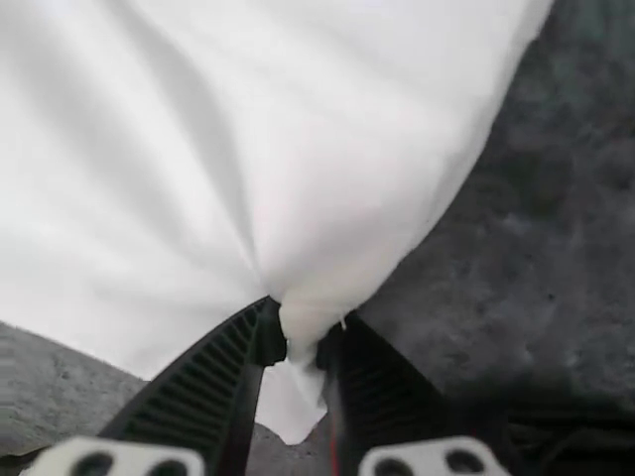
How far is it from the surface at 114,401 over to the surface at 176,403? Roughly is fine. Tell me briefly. Straight line: 12cm.
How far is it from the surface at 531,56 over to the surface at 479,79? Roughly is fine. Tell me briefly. Straight line: 1cm.
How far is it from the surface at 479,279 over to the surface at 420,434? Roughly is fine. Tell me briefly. Straight line: 4cm.
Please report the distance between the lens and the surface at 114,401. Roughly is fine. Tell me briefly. Somewhere near 19cm.
